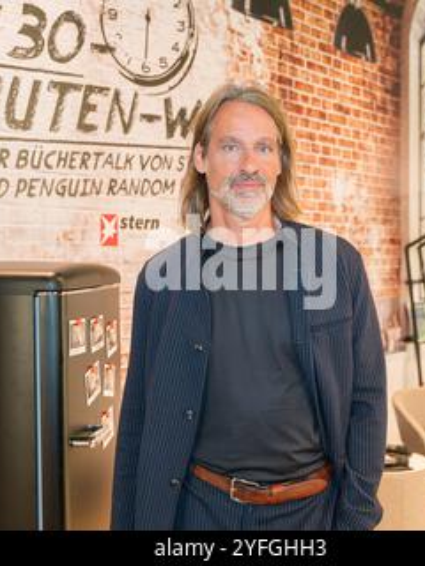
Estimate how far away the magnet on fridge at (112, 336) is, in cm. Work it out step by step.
Endpoints: (111, 320), (112, 354)
Real size ~ 10.8 cm
Apparent size = sqrt((112 - 111)**2 + (354 - 320)**2) = 34 px
Focal length ~ 840 px
Distance from the camera = focal length * real size / apparent size = 840 * 10.8 / 34 = 266.8 cm
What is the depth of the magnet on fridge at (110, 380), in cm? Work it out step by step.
Endpoints: (110, 363), (109, 396)
Real size ~ 10.4 cm
Apparent size = sqrt((110 - 109)**2 + (396 - 363)**2) = 33 px
Distance from the camera = focal length * real size / apparent size = 840 * 10.4 / 33 = 264.7 cm
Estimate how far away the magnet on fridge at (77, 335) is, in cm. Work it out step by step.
Endpoints: (78, 318), (77, 355)
Real size ~ 10.1 cm
Apparent size = sqrt((78 - 77)**2 + (355 - 318)**2) = 37 px
Distance from the camera = focal length * real size / apparent size = 840 * 10.1 / 37 = 229.3 cm
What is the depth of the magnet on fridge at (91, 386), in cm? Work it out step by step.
Endpoints: (91, 365), (93, 402)
Real size ~ 10.8 cm
Apparent size = sqrt((93 - 91)**2 + (402 - 365)**2) = 37 px
Distance from the camera = focal length * real size / apparent size = 840 * 10.8 / 37 = 245.2 cm
